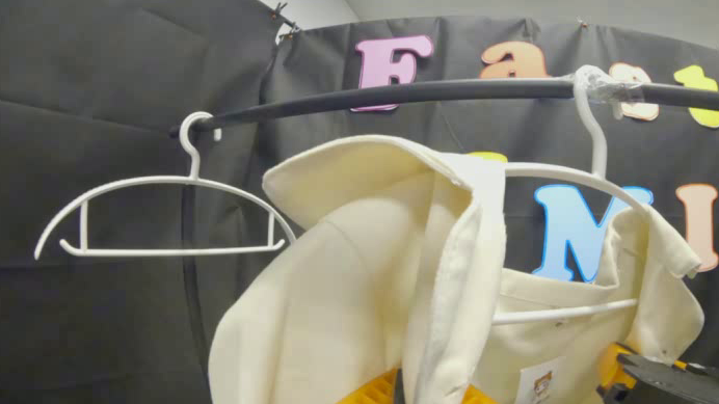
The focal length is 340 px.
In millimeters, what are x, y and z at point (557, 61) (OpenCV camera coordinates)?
(604, -511, 822)

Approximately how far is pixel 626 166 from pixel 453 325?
0.929 meters

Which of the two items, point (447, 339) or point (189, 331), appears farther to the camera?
point (189, 331)

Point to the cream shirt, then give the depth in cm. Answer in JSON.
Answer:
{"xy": [324, 312], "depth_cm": 14.9}

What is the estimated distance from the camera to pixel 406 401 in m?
0.101

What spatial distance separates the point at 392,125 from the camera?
1.006 meters

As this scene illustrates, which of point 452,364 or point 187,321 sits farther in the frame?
point 187,321

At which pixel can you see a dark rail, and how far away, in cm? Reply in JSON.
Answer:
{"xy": [470, 92], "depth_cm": 22.4}

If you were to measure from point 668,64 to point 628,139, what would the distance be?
425 mm

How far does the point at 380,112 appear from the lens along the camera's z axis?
40.51 inches

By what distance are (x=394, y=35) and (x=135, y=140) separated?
0.940 meters

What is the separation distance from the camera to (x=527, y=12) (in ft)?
6.508

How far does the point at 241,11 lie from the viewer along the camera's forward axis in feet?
3.375

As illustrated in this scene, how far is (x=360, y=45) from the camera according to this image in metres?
1.106

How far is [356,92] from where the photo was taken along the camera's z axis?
0.276 meters

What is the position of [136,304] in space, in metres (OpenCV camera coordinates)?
(-0.637, 0.315, 0.737)

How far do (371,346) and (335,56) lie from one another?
1.212 meters

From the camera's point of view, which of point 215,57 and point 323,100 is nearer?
point 323,100

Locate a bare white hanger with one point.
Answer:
(158,215)

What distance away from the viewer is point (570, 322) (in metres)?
0.189
